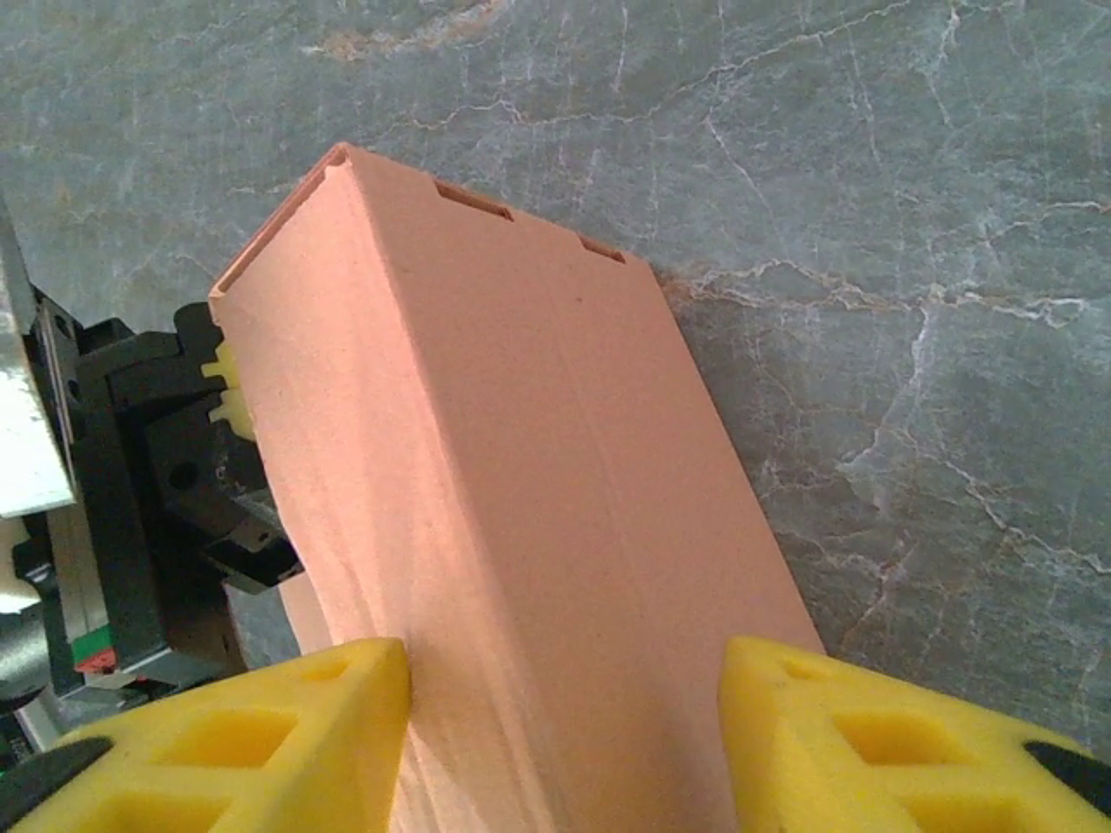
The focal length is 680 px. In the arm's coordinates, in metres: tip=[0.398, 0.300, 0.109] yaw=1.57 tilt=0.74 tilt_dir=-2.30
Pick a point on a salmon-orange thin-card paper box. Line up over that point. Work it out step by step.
Salmon-orange thin-card paper box: pixel (511, 486)
Going straight down, the gripper lands at: (565, 666)
Error right in the image ≈ -0.006 m
Error up in the image ≈ 0.025 m
Image right, in the arm's axes = (cos(yaw), sin(yaw)) = (cos(1.57), sin(1.57)) = (0.001, 1.000)
Image up, in the arm's axes = (-sin(yaw), cos(yaw)) = (-1.000, 0.001)
Move = error right × image right + error up × image up = -0.006 × (0.001, 1.000) + 0.025 × (-1.000, 0.001) = (-0.025, -0.006) m
New position = tip + move = (0.398, 0.300) + (-0.025, -0.006) = (0.373, 0.294) m
Length of the move = √((-0.025)² + (-0.006)²) = 0.026 m
Lined up before moving (within 0.02 m)? 0.026 ≥ 0.02, so no
